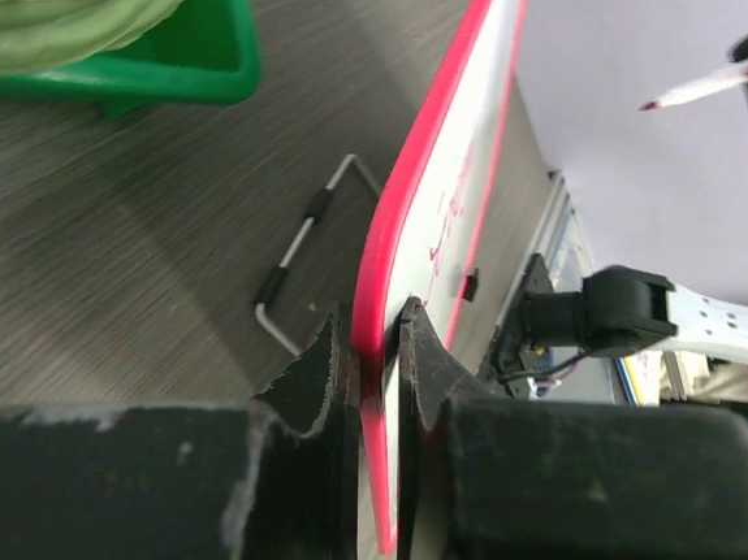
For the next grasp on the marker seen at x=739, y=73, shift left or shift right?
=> right
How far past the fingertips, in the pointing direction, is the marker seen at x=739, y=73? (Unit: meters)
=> 0.130
